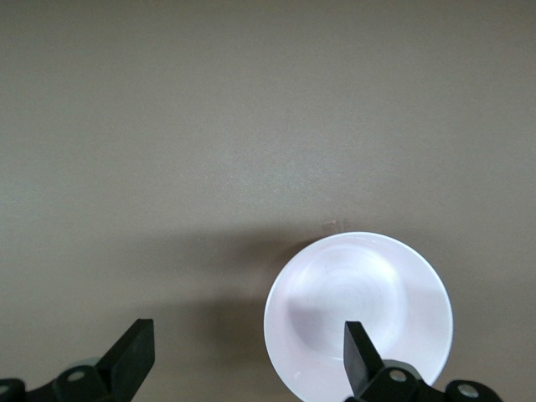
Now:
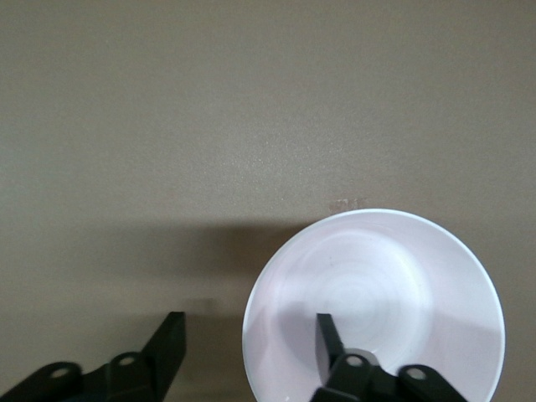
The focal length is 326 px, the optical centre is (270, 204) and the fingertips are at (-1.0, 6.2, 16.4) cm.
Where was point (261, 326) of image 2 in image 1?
[277, 321]
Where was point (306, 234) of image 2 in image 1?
[306, 251]
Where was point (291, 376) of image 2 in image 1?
[302, 357]
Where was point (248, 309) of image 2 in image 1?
[266, 309]
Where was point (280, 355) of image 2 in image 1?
[293, 342]
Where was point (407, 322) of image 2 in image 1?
[388, 311]
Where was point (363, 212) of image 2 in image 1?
[349, 234]
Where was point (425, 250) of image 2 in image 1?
[395, 257]
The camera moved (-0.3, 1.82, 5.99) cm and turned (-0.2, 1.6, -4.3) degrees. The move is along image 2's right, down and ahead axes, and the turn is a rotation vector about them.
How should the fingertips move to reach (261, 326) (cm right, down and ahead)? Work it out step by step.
In image 1: (277, 321)
Lens distortion: small
Without the rotation = (277, 321) rotated by (0.2, -1.6, 4.3) degrees = (259, 320)
Shift in y = 320 - 326 = -6 px, too small to triangulate
Estimated depth ≈ 17.2 cm
Right of the camera = (x - centre x) * depth / focal length = (261 - 270) * 17.2 / 326 = -0.5 cm
Down from the camera = (y - centre y) * depth / focal length = (326 - 204) * 17.2 / 326 = 6.4 cm
From the fingertips = (right, down, depth) - fingertips = (-0.5, 6.4, 17.2) - (-1.0, 6.2, 16.4) = (0.5, 0.2, 0.8) cm
Would closing now pinch that exact spot? maybe
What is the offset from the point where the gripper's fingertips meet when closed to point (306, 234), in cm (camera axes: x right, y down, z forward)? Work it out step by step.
In image 1: (306, 251)
Lens distortion: small
Without the rotation = (306, 251) rotated by (0.2, -1.6, 4.3) degrees = (293, 252)
Shift in y = 252 - 234 = 18 px
Pixels from centre = 252 - 204 = 48 px
Depth = (focal length * move down - pixels from centre * move ahead) / shift = (326 * 1.82 - 48 * 5.99) / 18 = (593.32 - 287.52) / 18 = 305.8 / 18 = 17.0 cm
Right of the camera = (x - centre x) * depth / focal length = (306 - 270) * 17.0 / 326 = 1.9 cm
Down from the camera = (y - centre y) * depth / focal length = (234 - 204) * 17.0 / 326 = 1.6 cm
From the fingertips = (right, down, depth) - fingertips = (1.9, 1.6, 17.0) - (-1.0, 6.2, 16.4) = (2.9, -4.6, 0.6) cm
Would closing now pinch that exact spot? no
